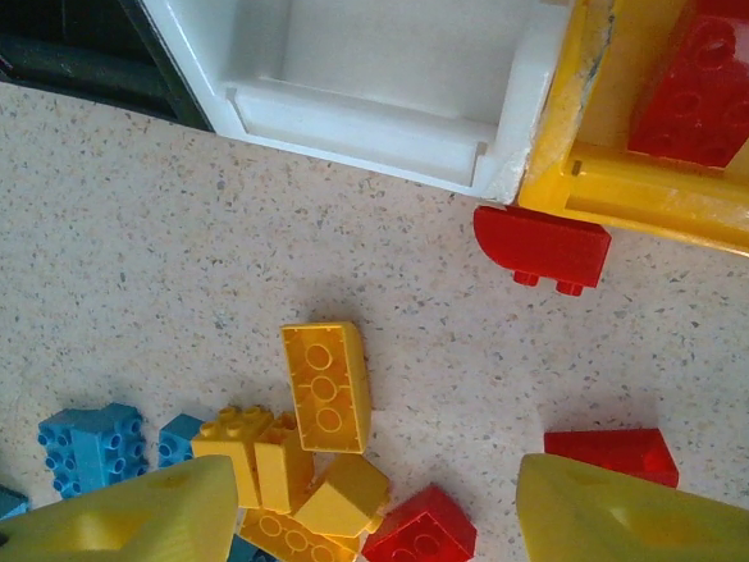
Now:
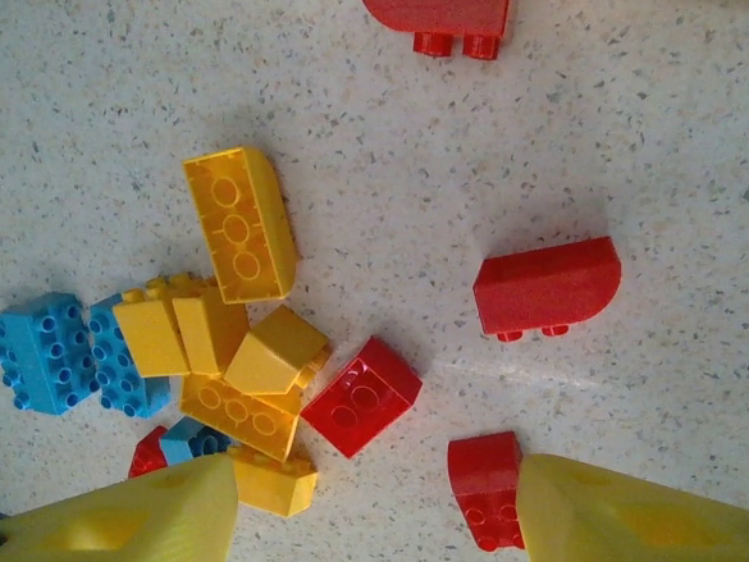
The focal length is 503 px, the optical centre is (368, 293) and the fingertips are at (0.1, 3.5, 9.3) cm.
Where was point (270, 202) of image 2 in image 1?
[358, 368]
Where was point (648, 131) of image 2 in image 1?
[698, 351]
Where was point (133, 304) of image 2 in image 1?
[213, 441]
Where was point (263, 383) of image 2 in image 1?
[333, 526]
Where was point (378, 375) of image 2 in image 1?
[442, 527]
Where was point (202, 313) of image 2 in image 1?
[283, 459]
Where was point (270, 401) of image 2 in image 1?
[336, 540]
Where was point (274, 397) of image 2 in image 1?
[342, 538]
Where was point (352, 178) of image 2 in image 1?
[431, 351]
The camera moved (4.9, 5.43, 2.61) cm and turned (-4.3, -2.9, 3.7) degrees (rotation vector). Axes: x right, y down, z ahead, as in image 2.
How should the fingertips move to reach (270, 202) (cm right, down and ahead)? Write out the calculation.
In image 1: (358, 368)
Lens distortion: small
Corrected for the turn = (358, 368) rotated by (4.3, 2.9, -3.7) degrees = (387, 329)
Parallax in y = 329 - 202 = 127 px
Pixels from centre = 329 - 293 = 36 px
Depth = (focal length * move down - pixels from centre * move ahead) / parallax = (503 * 5.43 - 36 * 2.61) / 127 = (2731.29 - 93.96) / 127 = 2637.33 / 127 = 20.8 cm
Right of the camera = (x - centre x) * depth / focal length = (270 - 368) * 20.8 / 503 = -4.1 cm
Down from the camera = (y - centre y) * depth / focal length = (202 - 293) * 20.8 / 503 = -3.8 cm
From the fingertips = (right, down, depth) - fingertips = (-4.1, -3.8, 20.8) - (0.1, 3.5, 9.3) = (-4.2, -7.3, 11.5) cm
Between the fingers? no
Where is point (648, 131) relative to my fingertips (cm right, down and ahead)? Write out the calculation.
In image 1: (698, 351)
Lens distortion: small
Corrected for the turn = (698, 351) rotated by (4.3, 2.9, -3.7) degrees = (736, 292)
Parallax in y = 292 - 131 = 161 px
Pixels from centre = 292 - 293 = -1 px
Depth = (focal length * move down - pixels from centre * move ahead) / parallax = (503 * 5.43 - (-1) * 2.61) / 161 = (2731.29 - (-2.61)) / 161 = 2733.9 / 161 = 17.0 cm
Right of the camera = (x - centre x) * depth / focal length = (648 - 368) * 17.0 / 503 = 9.5 cm
Down from the camera = (y - centre y) * depth / focal length = (131 - 293) * 17.0 / 503 = -5.5 cm
From the fingertips = (right, down, depth) - fingertips = (9.5, -5.5, 17.0) - (0.1, 3.5, 9.3) = (9.4, -9.0, 7.7) cm
Between the fingers? no
